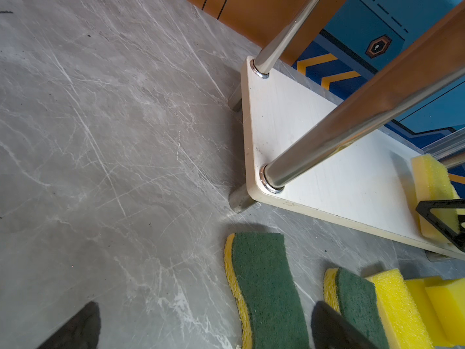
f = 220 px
Does a band rising from the image's bottom edge touch the green sponge near (261, 284) before it touches the coarse yellow sponge near (433, 186)?
=> yes
To put a marker next to the green sponge near (261, 284) on the side nearest the coarse yellow sponge near (433, 186), should it go on the right or left of the green sponge near (261, 284) in the photo?
=> right
From the camera's view, the space between the coarse yellow sponge near (433, 186) and the green sponge near (261, 284) lies on which side of the green sponge near (261, 284), right or left?
=> right
Using a heat-style depth colormap where near is light and far is dark, would the green sponge near (261, 284) or the coarse yellow sponge near (433, 186) be the darker patch? Answer the green sponge near (261, 284) or the coarse yellow sponge near (433, 186).
=> the coarse yellow sponge
If paint floods the photo upward from the bottom, does the coarse yellow sponge near (433, 186) stay clear of it longer than the green sponge near (261, 284)?
=> yes
